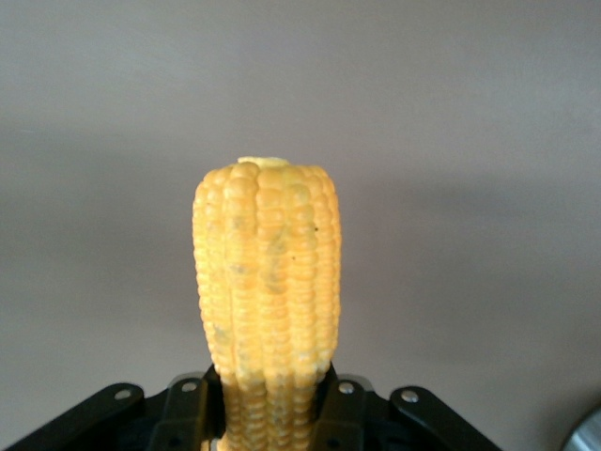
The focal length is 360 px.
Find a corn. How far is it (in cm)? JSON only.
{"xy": [266, 218], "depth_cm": 10.1}
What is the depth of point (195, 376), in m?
0.125
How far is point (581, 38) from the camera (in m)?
0.266
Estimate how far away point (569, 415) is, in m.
0.365
